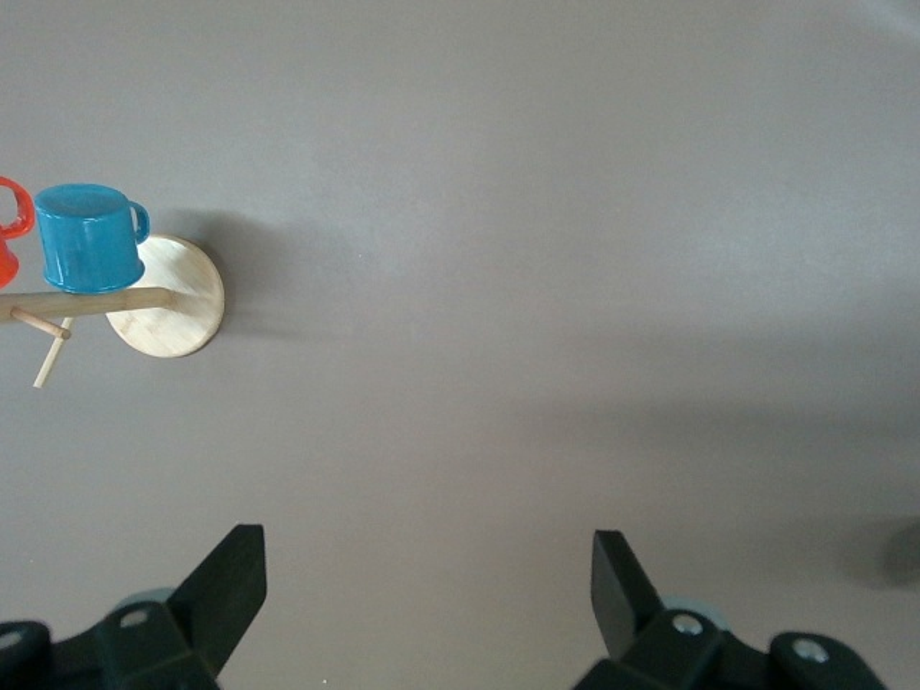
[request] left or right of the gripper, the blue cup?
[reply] Left.
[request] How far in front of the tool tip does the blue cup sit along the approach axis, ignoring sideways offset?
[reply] 0.28m.
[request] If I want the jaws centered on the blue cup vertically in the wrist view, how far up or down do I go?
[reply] Up by 0.13m.
